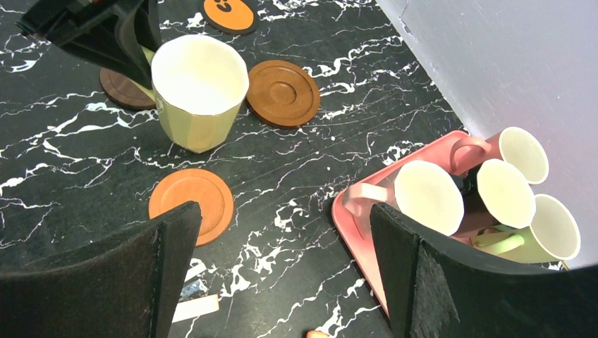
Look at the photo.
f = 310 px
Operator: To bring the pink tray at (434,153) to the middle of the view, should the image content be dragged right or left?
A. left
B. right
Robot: A
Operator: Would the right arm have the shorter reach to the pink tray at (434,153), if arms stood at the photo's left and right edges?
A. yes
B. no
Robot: A
